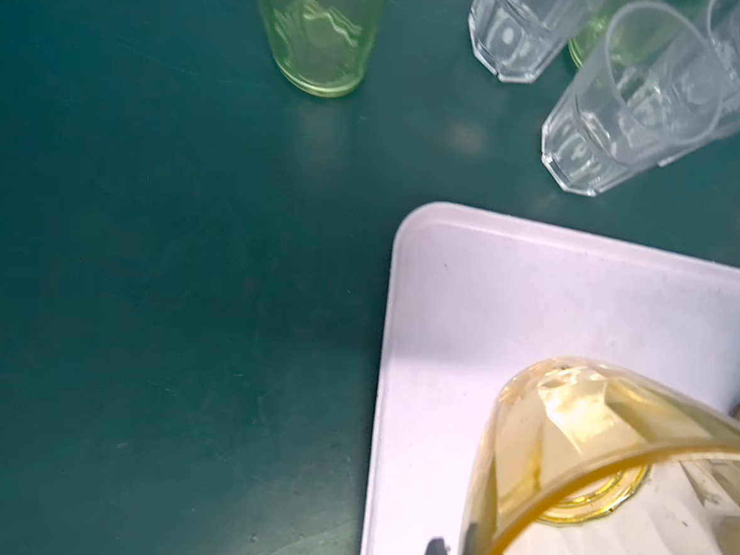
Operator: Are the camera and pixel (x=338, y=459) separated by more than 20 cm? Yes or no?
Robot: yes
